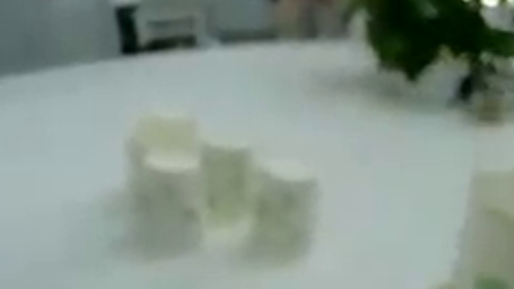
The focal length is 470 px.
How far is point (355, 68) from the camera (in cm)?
117.1
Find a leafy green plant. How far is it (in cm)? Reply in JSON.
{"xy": [423, 22], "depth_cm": 78.2}
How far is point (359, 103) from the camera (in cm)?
89.2
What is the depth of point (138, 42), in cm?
287.2
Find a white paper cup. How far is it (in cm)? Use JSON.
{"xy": [287, 187], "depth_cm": 38.9}
